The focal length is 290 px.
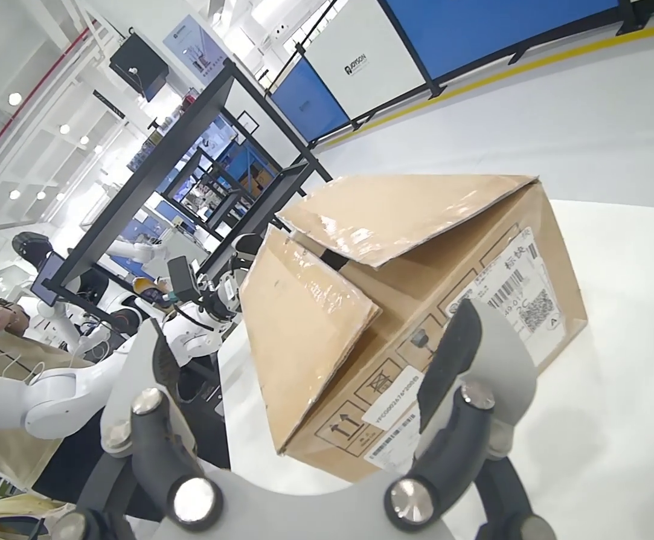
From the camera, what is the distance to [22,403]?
46.3 cm

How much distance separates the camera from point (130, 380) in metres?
0.085

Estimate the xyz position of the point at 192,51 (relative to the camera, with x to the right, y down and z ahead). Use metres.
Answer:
(-1.494, -2.419, 3.265)

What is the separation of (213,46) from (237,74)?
338.1 centimetres

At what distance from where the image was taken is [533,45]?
1.953 metres

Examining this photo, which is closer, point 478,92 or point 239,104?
point 478,92

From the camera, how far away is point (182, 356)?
0.534 metres

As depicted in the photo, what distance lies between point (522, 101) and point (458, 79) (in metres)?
1.097

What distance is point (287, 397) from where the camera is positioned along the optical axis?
0.197 meters

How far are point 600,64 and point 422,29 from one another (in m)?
1.360

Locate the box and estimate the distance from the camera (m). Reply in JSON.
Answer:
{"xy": [423, 286], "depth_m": 0.193}

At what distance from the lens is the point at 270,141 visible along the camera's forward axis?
3.877 meters

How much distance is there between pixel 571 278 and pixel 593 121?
5.228 ft

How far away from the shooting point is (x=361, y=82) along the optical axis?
3.105 m

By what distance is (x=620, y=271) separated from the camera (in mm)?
259

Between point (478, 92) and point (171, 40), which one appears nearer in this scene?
point (478, 92)

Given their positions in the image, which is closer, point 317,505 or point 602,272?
point 317,505

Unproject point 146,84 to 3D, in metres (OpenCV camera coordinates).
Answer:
(-1.928, -1.967, 3.099)
